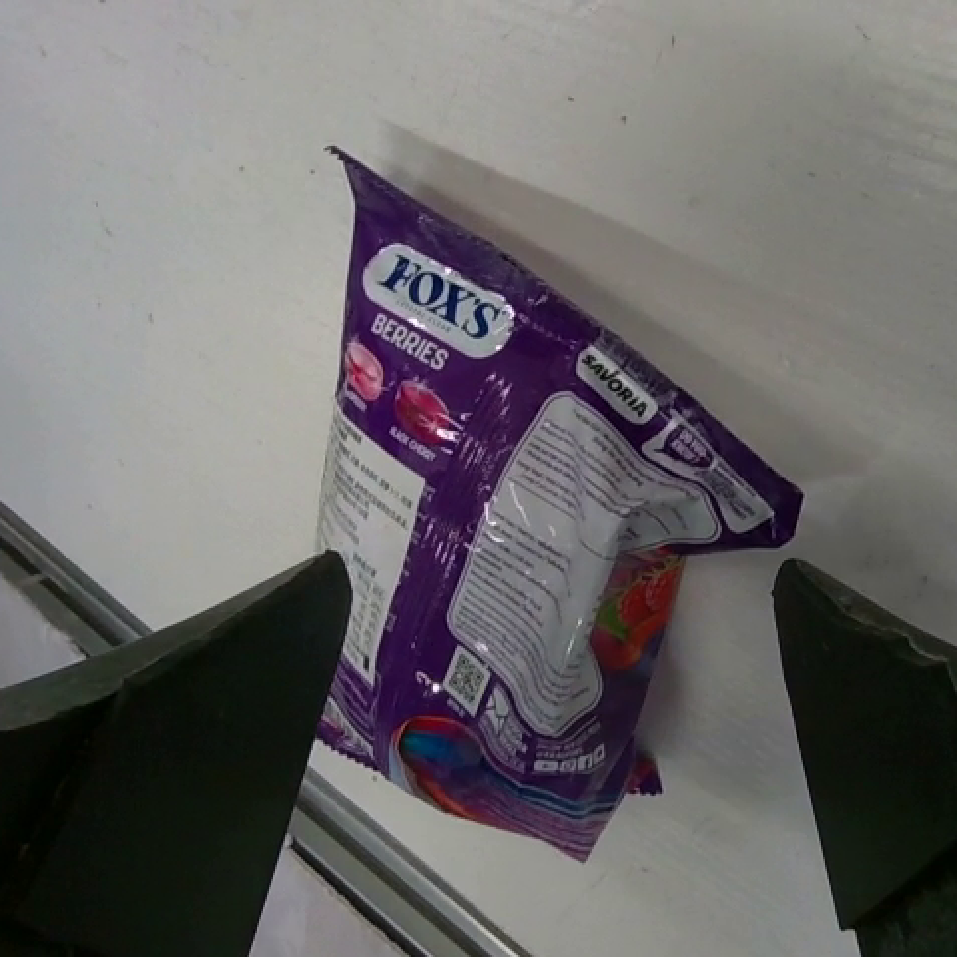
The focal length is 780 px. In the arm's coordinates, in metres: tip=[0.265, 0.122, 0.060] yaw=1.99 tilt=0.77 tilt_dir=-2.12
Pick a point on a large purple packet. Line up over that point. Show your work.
Large purple packet: at (523, 479)
Going straight down, the gripper lands at: (567, 572)
Gap right in the picture: about -0.018 m
Gap up in the picture: about 0.014 m
Picture right, in the arm's axes = (cos(yaw), sin(yaw)) = (cos(1.99), sin(1.99)) = (-0.407, 0.913)
Picture up, in the arm's axes = (-sin(yaw), cos(yaw)) = (-0.913, -0.407)
Move = gap right * picture right + gap up * picture up = -0.018 * (-0.407, 0.913) + 0.014 * (-0.913, -0.407) = (-0.005, -0.022) m
New position = tip + move = (0.265, 0.122) + (-0.005, -0.022) = (0.260, 0.100) m
Distance to move = sqrt((-0.005)^2 + (-0.022)^2) = 0.023 m
Lined up to begin with (within 0.02 m)? 0.023 >= 0.02, so no
